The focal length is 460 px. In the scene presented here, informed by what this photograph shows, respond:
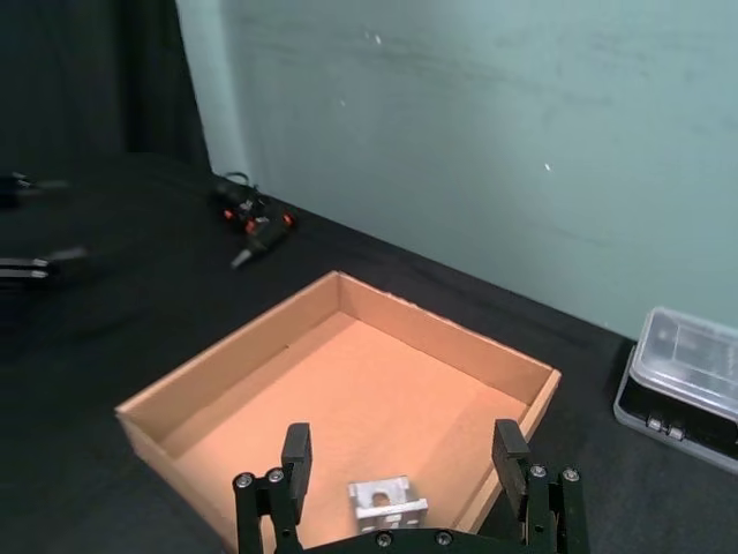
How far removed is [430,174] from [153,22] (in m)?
0.580

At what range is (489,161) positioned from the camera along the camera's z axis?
0.705m

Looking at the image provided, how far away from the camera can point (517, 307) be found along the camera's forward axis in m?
0.430

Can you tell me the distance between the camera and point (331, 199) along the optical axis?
983 mm

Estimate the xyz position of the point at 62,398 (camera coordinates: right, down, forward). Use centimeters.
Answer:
(-22.1, 8.7, 32.6)

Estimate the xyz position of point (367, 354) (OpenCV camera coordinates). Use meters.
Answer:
(-0.001, 0.062, 0.370)

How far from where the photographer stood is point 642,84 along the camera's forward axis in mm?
536

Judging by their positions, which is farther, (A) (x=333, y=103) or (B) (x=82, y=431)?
(A) (x=333, y=103)

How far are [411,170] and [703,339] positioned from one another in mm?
566

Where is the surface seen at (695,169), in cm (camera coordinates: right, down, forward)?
(39.1, -13.0, 53.6)

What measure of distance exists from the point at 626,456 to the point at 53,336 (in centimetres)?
45.0

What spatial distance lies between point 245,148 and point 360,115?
1.303 feet

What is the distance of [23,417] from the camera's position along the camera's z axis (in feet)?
1.022

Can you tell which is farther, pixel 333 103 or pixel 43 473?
pixel 333 103

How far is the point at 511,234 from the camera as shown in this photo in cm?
73.3

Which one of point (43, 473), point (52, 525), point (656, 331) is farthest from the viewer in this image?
point (656, 331)

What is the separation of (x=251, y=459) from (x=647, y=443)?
264mm

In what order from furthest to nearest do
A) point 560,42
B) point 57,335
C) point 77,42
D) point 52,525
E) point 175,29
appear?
point 175,29
point 77,42
point 560,42
point 57,335
point 52,525

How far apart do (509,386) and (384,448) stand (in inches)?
4.18

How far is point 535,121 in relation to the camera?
2.082ft

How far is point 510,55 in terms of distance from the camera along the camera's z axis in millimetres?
619

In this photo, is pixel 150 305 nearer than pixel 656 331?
No

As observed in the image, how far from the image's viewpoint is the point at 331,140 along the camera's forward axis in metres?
0.907
